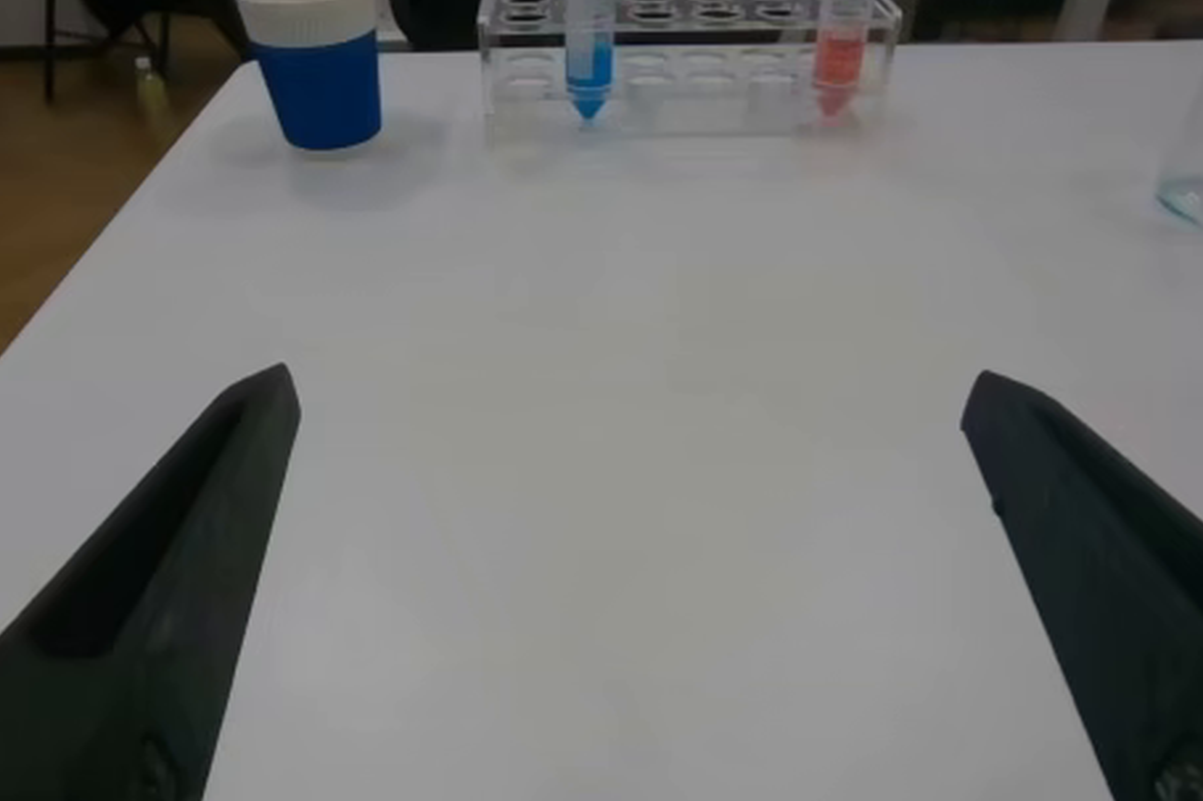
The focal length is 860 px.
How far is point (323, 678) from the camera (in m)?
0.25
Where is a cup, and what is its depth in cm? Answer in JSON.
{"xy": [305, 6], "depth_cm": 43.8}
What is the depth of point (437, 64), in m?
0.61
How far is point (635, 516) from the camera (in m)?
0.29
